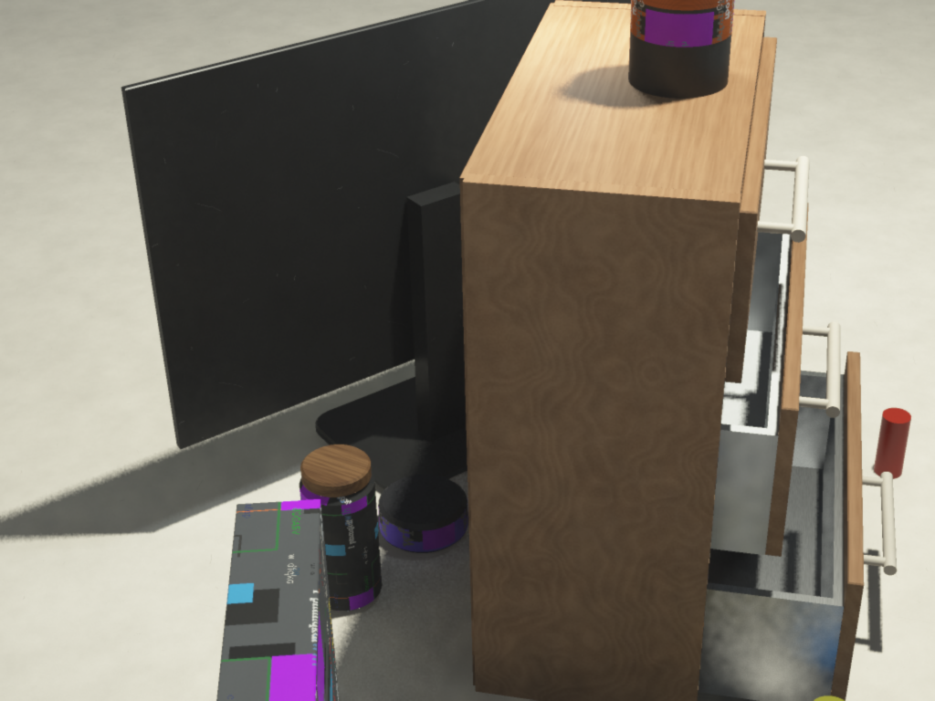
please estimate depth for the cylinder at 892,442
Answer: 1.43 metres.
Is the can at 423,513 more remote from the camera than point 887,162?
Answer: No.
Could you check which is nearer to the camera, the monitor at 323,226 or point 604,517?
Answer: Point 604,517.
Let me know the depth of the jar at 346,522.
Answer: 1.24 metres.
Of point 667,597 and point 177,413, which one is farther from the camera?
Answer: Point 177,413.
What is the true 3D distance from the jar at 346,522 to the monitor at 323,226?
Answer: 0.28 metres.
